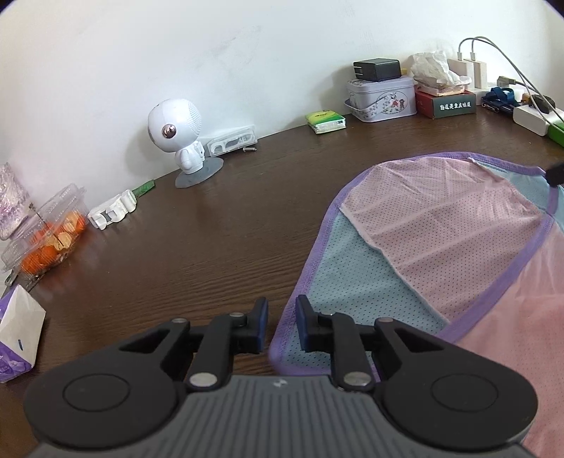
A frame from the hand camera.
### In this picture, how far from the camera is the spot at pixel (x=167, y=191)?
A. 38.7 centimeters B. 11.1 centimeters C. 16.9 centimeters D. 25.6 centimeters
A. 38.7 centimeters

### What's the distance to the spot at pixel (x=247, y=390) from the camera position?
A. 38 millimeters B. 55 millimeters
B. 55 millimeters

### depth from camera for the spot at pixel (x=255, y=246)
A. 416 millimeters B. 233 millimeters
B. 233 millimeters

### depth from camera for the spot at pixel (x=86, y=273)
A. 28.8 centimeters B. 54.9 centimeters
A. 28.8 centimeters

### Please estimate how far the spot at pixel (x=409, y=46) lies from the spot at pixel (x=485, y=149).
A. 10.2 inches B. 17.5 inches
A. 10.2 inches

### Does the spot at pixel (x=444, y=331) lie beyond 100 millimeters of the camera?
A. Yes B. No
A. Yes

